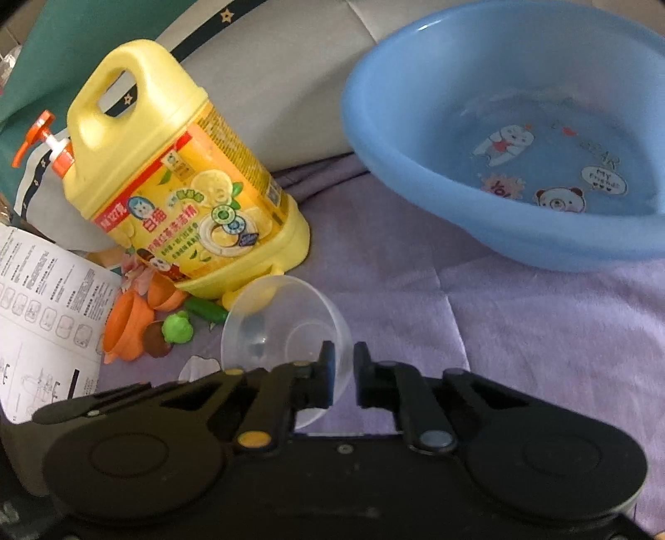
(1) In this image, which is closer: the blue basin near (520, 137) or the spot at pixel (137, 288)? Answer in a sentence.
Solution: Of the two, the blue basin near (520, 137) and the spot at pixel (137, 288), the one nearest the camera is the blue basin near (520, 137).
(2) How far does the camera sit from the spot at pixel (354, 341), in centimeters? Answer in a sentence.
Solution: The camera sees the spot at pixel (354, 341) at a depth of 20.2cm.
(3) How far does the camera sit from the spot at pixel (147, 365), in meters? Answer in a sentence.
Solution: Looking through the camera, the spot at pixel (147, 365) is about 0.302m away.
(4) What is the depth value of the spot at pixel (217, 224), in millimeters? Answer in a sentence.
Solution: The spot at pixel (217, 224) lies at roughly 213mm from the camera.
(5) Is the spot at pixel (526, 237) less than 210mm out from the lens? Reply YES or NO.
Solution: YES
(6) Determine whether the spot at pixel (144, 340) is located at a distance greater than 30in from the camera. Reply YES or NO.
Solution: NO
